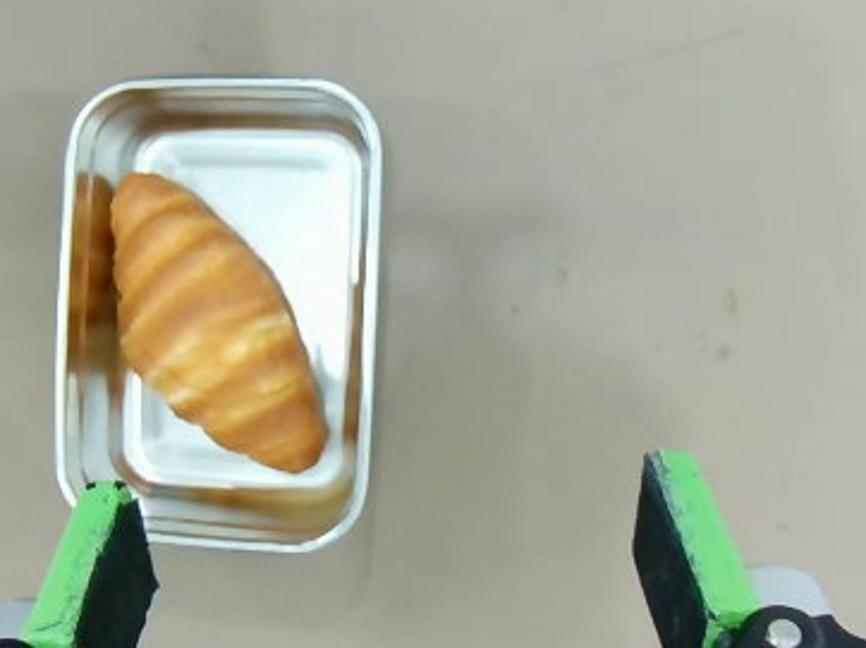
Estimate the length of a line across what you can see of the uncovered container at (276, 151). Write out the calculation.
Actual span ≈ 13.4 cm
Edges: (58, 304), (373, 318)
Span in the image = √((373 − 58)² + (318 − 304)²) = 315 px
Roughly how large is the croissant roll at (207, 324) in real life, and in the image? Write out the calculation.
Actual span ≈ 12.9 cm
Edges: (113, 230), (325, 442)
Span in the image = √((325 − 113)² + (442 − 230)²) = 300 px
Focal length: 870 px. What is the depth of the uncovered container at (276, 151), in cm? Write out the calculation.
Distance from the camera = focal length × actual span / span in the image = 870 × 13.4 / 315 = 37.0 cm
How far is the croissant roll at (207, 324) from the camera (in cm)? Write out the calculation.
Distance from the camera = focal length × actual span / span in the image = 870 × 12.9 / 300 = 37.4 cm
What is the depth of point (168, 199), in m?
0.36
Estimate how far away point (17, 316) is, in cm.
39.4
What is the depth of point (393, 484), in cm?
38.7
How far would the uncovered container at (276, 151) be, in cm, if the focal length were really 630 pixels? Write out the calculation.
Distance from the camera = focal length × actual span / span in the image = 630 × 13.4 / 315 = 26.8 cm
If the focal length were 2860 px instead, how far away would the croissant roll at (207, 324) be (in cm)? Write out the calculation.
Distance from the camera = focal length × actual span / span in the image = 2860 × 12.9 / 300 = 123.0 cm
